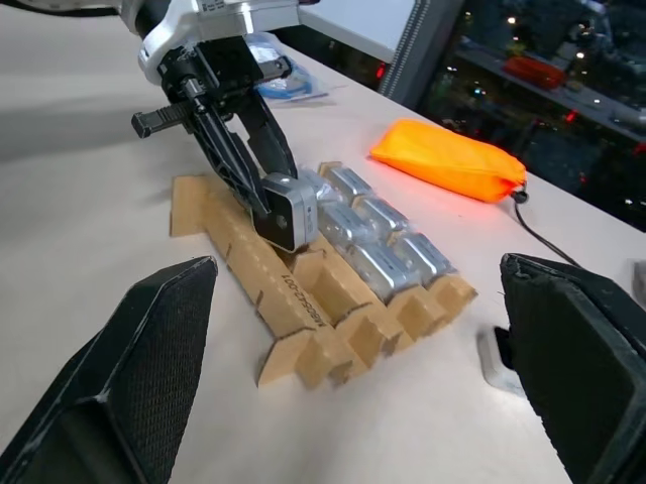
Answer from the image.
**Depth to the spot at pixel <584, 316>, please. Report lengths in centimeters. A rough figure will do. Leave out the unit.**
7

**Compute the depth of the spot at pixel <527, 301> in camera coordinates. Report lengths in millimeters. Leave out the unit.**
85

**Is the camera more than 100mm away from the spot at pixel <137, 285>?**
no

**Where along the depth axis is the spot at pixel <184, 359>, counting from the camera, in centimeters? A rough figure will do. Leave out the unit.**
8

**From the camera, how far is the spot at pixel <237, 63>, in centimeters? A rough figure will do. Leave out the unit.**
25

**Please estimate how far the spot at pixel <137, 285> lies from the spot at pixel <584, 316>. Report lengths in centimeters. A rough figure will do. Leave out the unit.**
8

